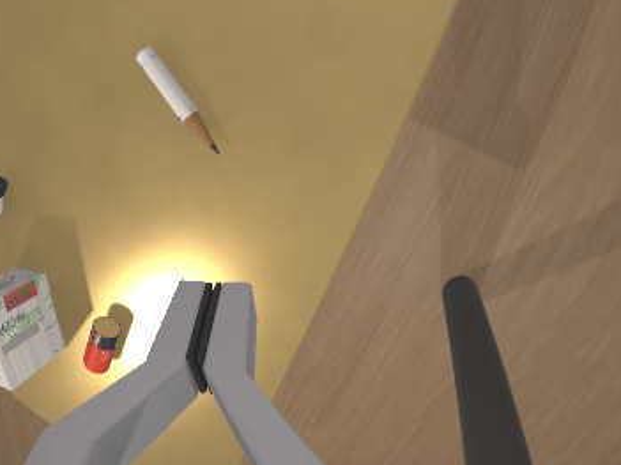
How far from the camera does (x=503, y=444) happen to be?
0.488 metres

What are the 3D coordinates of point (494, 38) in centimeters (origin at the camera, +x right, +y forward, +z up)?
(40.1, 83.2, 41.6)

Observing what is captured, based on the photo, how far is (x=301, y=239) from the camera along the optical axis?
295mm

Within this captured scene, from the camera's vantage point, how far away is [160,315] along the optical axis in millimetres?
342

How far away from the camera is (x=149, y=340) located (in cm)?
35.3

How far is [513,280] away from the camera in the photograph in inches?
38.92

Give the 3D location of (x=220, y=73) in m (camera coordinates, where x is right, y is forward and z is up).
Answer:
(-0.060, 0.272, 0.103)

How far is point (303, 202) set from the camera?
28.7 cm

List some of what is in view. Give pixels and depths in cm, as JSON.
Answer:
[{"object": "battery", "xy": [101, 345], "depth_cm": 33.6}, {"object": "marker", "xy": [174, 94], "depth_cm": 27.0}, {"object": "box", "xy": [11, 326], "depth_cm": 31.5}]

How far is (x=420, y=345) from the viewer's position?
1091mm

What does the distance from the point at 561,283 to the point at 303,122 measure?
95.6 cm

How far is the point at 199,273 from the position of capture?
32.1 centimetres
